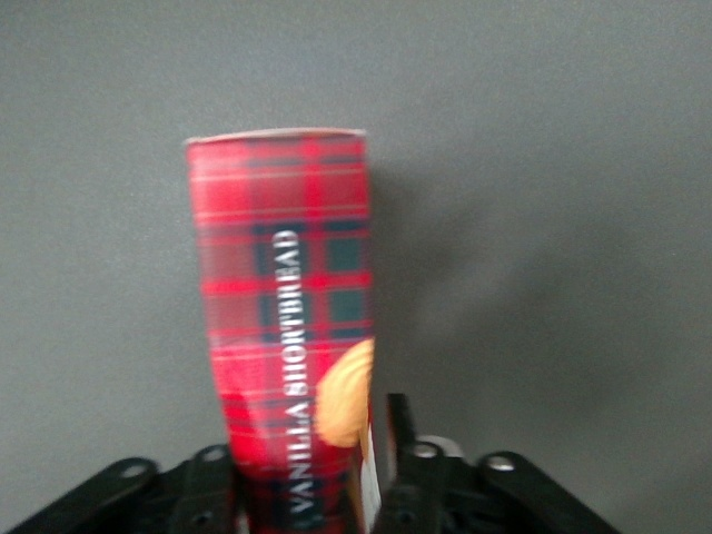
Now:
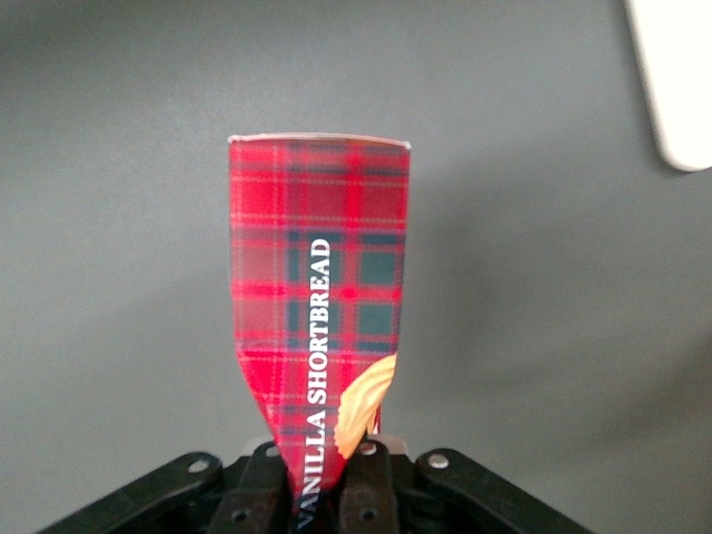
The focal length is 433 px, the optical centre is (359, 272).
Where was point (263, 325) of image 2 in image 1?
moved
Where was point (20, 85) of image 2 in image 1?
out of view
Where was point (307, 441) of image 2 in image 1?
moved
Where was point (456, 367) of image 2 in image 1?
[613, 457]
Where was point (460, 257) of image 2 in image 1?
[583, 233]
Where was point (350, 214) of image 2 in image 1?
moved
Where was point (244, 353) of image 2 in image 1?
moved
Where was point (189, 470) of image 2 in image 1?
on the gripper
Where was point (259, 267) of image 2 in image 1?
moved
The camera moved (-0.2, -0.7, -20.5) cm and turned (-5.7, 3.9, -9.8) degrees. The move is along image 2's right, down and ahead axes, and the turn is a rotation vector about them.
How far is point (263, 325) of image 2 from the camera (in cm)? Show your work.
Same point in image 1: it moved, so can't triangulate
Depth by eye ≈ 9.7 cm
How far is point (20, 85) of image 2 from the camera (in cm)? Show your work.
Same point in image 1: out of view, so can't triangulate
Depth by eye ≈ 36.0 cm
